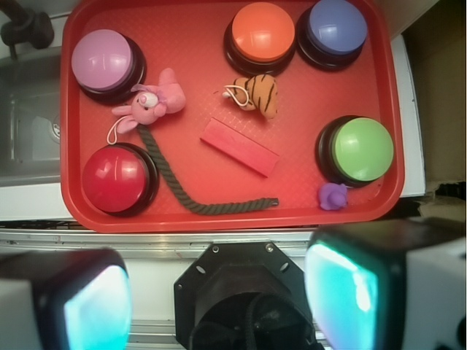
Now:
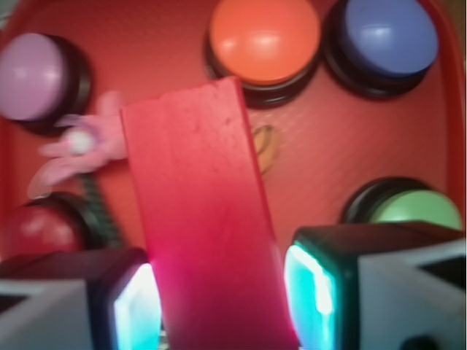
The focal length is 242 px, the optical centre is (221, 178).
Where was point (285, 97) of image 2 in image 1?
[275, 71]
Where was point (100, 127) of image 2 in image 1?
[159, 92]
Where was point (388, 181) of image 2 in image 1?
[342, 119]
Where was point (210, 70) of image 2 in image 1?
[228, 55]
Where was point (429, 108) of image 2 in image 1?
[365, 75]
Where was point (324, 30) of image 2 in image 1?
[296, 30]
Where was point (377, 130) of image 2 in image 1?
[333, 90]
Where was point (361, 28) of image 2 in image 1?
[319, 28]
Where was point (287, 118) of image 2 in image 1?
[277, 85]
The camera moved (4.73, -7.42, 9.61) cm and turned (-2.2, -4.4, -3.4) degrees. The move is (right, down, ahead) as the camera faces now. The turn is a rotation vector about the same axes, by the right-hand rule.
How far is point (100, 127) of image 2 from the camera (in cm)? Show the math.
In image 1: (159, 92)
Lens distortion: small
Without the rotation = (159, 92) rotated by (2.2, 4.4, 3.4) degrees = (183, 80)
Disparity in x = 183 - 100 = 83 px
Pixels from centre = 183 - 221 = -38 px
Depth = (focal length * move right - pixels from centre * move ahead) / disparity = (242 * 4.73 - (-38) * 9.61) / 83 = (1144.66 - (-365.18)) / 83 = 1509.84 / 83 = 18.2 cm
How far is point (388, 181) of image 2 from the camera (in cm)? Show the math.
In image 1: (342, 119)
Lens distortion: too large to triangulate
Depth by eye: about 17.2 cm
